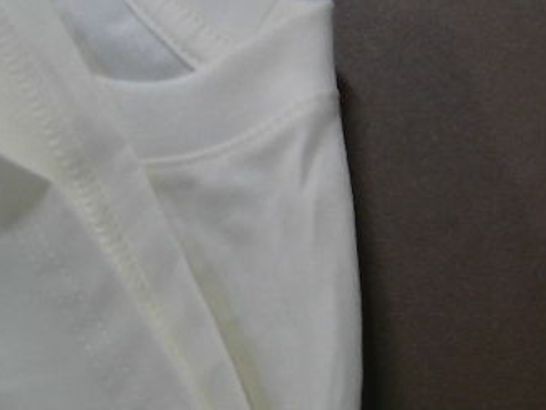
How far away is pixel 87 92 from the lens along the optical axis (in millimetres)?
204

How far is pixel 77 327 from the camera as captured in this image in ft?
0.640

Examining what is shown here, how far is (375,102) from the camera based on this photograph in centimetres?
19.2

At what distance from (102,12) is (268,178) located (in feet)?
0.212

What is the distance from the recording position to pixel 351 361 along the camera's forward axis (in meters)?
0.176

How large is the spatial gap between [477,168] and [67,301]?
0.353 ft

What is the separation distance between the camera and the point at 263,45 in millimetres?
198

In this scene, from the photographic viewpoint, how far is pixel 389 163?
18.9 centimetres

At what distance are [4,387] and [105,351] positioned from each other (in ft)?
0.099

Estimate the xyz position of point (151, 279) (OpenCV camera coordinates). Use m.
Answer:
(-0.031, 0.019, 0.193)

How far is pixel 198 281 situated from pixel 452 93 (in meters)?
0.077

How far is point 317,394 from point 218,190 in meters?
0.057

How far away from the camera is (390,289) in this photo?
18.4cm

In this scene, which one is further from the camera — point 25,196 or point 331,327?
point 25,196

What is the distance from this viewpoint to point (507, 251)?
0.593ft

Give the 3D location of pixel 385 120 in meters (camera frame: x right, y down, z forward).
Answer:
(0.027, -0.020, 0.191)

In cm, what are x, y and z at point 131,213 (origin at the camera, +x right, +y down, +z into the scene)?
(-3.6, 0.2, 19.7)

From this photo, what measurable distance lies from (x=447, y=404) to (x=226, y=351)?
54 mm

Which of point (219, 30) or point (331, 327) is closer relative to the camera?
point (331, 327)

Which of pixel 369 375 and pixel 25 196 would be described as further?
pixel 25 196

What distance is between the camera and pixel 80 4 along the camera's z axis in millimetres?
209
